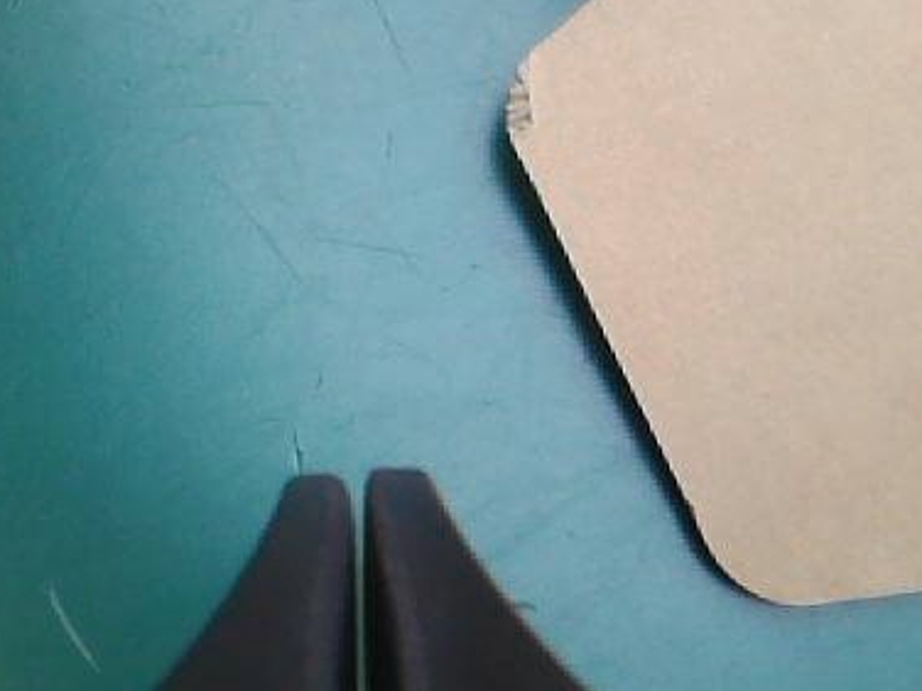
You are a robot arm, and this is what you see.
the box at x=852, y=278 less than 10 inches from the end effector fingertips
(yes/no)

yes

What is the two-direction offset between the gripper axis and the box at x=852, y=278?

right by 4.3 inches, down by 1.1 inches

